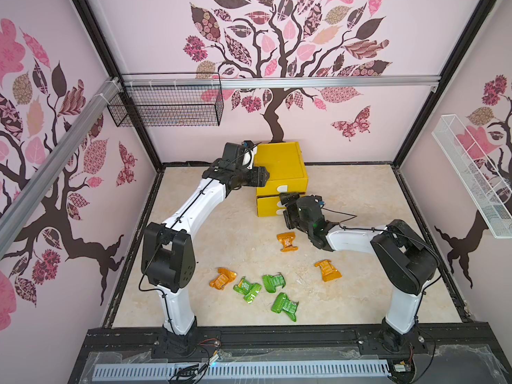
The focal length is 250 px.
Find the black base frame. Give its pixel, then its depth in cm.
(450, 354), 73.2 cm
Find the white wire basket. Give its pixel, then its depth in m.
(492, 198), 0.762 m
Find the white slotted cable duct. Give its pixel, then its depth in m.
(375, 368), 0.716 m
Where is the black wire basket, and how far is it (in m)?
(141, 100), 1.070 m
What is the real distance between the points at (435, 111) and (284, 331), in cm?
100.4
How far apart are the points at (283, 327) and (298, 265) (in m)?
0.21
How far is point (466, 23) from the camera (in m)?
0.81
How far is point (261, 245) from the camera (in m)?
0.96
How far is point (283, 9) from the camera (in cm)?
79.5
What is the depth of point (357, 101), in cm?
103.1
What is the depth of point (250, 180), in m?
0.80
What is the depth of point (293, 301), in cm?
81.9
